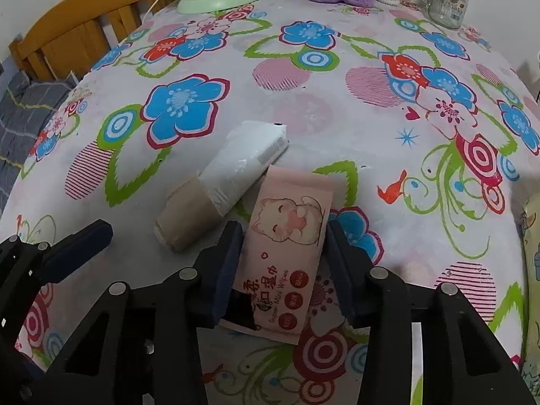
To drag a cursor across this photo from the beige roll to the pink wipes pack near (288, 243), which way would you move the mouse, left or right?
right
Which of the two gets the larger horizontal pixel coordinate, the pink wipes pack near (288, 243) or the beige roll?
the pink wipes pack
